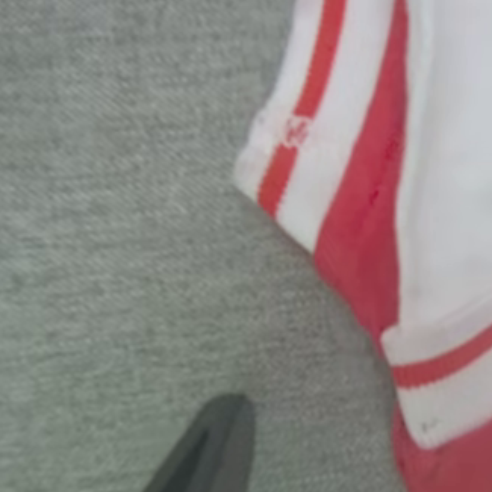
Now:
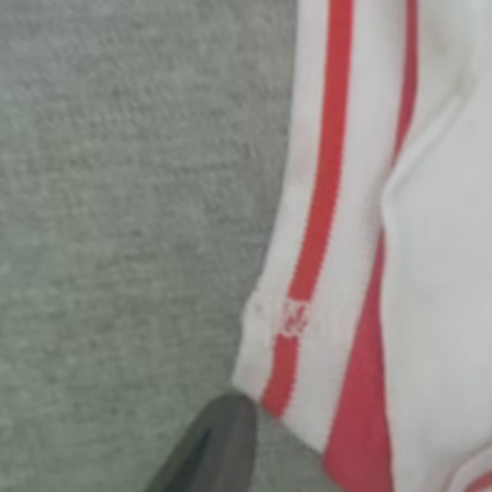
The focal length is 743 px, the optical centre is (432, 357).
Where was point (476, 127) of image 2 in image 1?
out of view
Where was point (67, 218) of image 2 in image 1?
out of view
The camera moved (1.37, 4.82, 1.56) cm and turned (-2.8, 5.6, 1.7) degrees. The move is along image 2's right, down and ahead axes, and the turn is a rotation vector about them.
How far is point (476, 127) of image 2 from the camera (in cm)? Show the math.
Match in image 1: out of view, so can't triangulate
Depth by eye ~ 11.2 cm
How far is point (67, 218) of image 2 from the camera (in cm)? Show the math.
Match in image 1: out of view, so can't triangulate
Depth by eye ~ 10.1 cm
